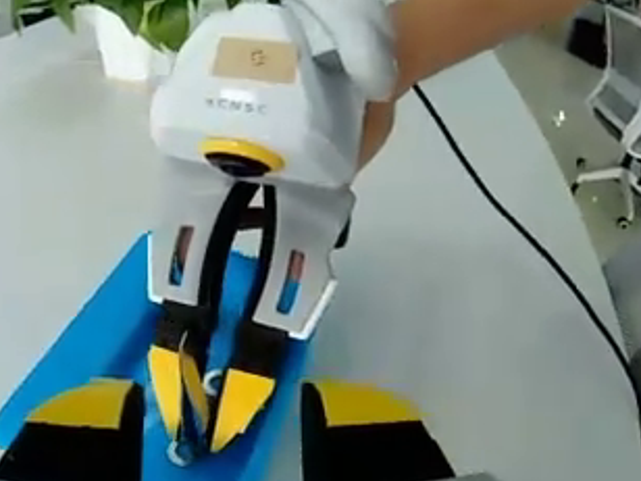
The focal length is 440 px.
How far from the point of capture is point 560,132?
247.3 cm

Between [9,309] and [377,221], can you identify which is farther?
[377,221]

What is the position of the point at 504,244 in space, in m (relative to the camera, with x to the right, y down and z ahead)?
(0.170, 0.008, 0.380)

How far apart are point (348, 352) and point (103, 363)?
0.497 ft

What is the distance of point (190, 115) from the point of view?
122mm

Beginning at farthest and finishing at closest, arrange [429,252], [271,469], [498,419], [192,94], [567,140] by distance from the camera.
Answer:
[567,140]
[429,252]
[498,419]
[271,469]
[192,94]

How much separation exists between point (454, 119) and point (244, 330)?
0.495 m

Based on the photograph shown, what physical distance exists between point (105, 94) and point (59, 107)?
0.070 m

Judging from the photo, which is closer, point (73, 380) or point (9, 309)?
point (73, 380)

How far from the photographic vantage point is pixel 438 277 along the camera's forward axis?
0.340 meters

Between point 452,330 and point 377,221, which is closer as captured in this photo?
point 452,330

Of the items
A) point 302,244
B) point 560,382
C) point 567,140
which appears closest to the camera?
point 302,244

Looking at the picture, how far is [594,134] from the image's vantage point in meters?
2.530

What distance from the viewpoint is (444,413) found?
0.825ft

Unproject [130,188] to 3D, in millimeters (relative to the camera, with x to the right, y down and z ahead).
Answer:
(-178, -48, 385)

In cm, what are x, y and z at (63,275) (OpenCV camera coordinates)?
(-19.1, 3.1, 29.1)

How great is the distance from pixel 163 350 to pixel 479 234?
0.303 metres

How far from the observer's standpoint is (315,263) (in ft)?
0.601

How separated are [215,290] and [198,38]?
4.40 inches

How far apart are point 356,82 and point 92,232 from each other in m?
0.287

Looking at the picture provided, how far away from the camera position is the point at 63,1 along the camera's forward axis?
45.5 centimetres

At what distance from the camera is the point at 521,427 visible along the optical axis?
244mm

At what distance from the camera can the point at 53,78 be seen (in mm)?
592
